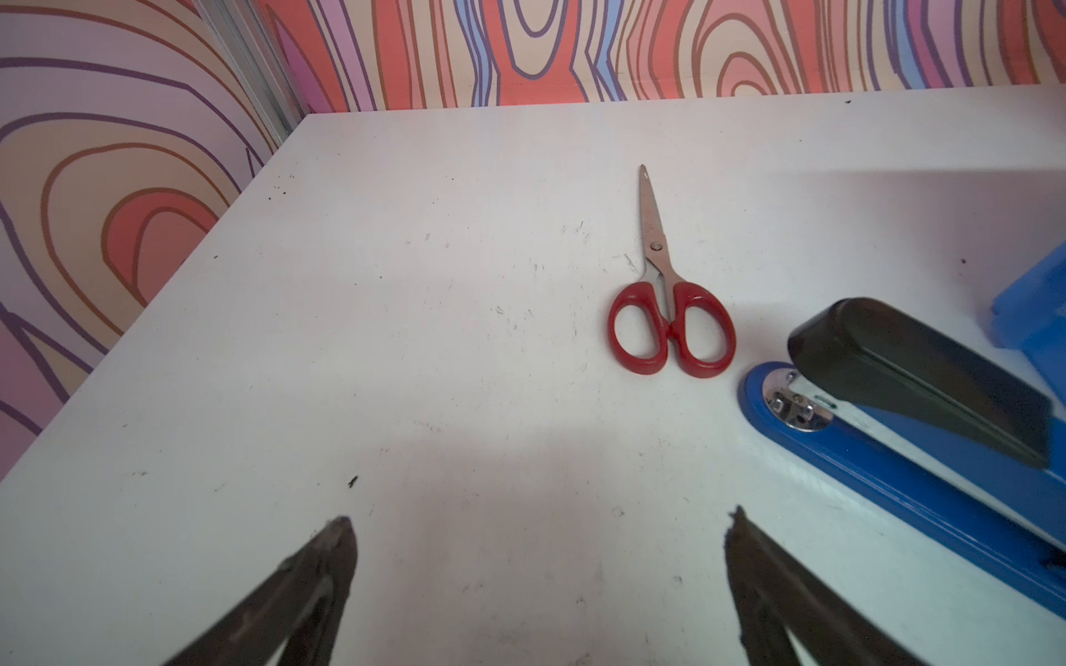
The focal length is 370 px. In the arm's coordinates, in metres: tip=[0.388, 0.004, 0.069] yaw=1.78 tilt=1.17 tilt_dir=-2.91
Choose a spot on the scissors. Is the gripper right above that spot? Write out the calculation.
Scissors: pixel (669, 322)
Spot straight below the gripper: (541, 579)
Offset right in the picture ≈ 0.072 m
Offset up in the picture ≈ 0.111 m
Picture right, in the arm's axes = (cos(yaw), sin(yaw)) = (cos(1.78), sin(1.78)) = (-0.208, 0.978)
Picture up, in the arm's axes = (-sin(yaw), cos(yaw)) = (-0.978, -0.208)
Move = offset right * picture right + offset up * picture up = 0.072 * (-0.208, 0.978) + 0.111 * (-0.978, -0.208) = (-0.124, 0.047) m
New position = tip + move = (0.388, 0.004) + (-0.124, 0.047) = (0.264, 0.051) m
Length of the move = sqrt((-0.124)^2 + 0.047^2) = 0.133 m
Lined up (within 0.02 m)? 0.133 >= 0.02, so no
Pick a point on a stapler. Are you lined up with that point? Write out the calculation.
Stapler: pixel (916, 376)
Spot straight below the gripper: (541, 579)
Offset right in the picture ≈ 0.119 m
Offset up in the picture ≈ 0.041 m
Picture right, in the arm's axes = (cos(yaw), sin(yaw)) = (cos(1.78), sin(1.78)) = (-0.208, 0.978)
Picture up, in the arm's axes = (-sin(yaw), cos(yaw)) = (-0.978, -0.208)
Move = offset right * picture right + offset up * picture up = 0.119 * (-0.208, 0.978) + 0.041 * (-0.978, -0.208) = (-0.065, 0.108) m
New position = tip + move = (0.388, 0.004) + (-0.065, 0.108) = (0.323, 0.112) m
Length of the move = sqrt((-0.065)^2 + 0.108^2) = 0.126 m
Lined up (within 0.02 m)? 0.126 >= 0.02, so no
